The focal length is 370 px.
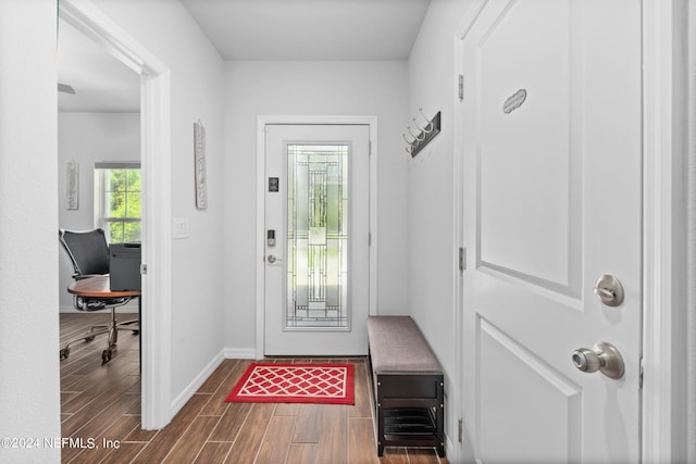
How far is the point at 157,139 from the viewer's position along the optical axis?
2189 millimetres

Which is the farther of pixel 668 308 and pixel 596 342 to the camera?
pixel 596 342

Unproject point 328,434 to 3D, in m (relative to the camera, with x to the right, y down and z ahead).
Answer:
(-0.11, 1.16, 2.14)

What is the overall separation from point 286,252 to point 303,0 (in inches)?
76.4

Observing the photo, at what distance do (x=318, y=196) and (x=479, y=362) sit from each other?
2146mm

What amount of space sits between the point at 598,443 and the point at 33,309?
1609 millimetres

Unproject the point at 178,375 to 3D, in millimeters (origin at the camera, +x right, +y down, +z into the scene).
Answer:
(-1100, 934, 2430)

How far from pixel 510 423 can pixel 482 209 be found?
0.78 m

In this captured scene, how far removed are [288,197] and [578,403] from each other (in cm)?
275

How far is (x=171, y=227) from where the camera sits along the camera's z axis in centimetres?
230

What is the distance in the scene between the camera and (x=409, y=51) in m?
3.12

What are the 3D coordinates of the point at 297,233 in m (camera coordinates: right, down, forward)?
(-0.45, 0.01, 3.34)

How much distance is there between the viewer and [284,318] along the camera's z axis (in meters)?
3.34

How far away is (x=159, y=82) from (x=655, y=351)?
2.52 m

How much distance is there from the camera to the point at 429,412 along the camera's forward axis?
2301 mm

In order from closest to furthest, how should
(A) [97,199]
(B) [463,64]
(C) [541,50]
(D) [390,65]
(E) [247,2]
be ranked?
1. (C) [541,50]
2. (B) [463,64]
3. (E) [247,2]
4. (D) [390,65]
5. (A) [97,199]

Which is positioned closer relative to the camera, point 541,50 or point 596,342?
point 596,342

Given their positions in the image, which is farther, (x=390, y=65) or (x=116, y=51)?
(x=390, y=65)

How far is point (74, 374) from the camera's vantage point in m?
2.97

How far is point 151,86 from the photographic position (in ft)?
7.19

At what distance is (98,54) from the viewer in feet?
10.7

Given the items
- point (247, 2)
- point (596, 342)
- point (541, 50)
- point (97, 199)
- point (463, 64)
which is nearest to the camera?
point (596, 342)

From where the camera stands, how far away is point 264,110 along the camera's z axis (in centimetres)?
331
